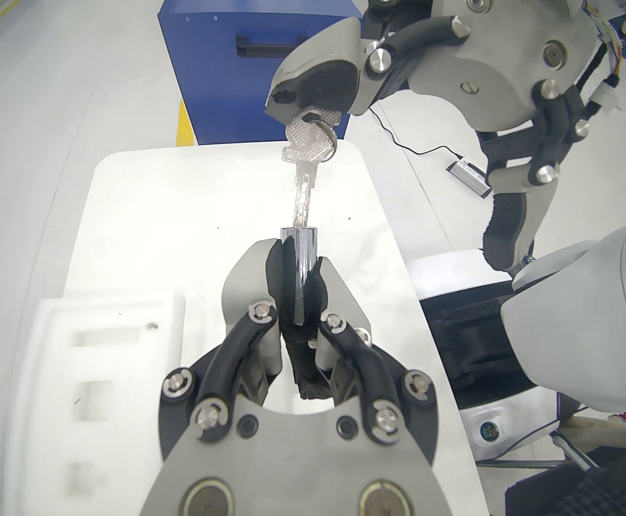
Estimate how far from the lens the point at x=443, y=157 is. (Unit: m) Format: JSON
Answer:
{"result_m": 1.51}
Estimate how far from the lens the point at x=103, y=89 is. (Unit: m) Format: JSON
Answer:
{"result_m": 1.49}
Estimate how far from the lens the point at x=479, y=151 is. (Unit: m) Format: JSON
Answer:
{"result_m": 1.58}
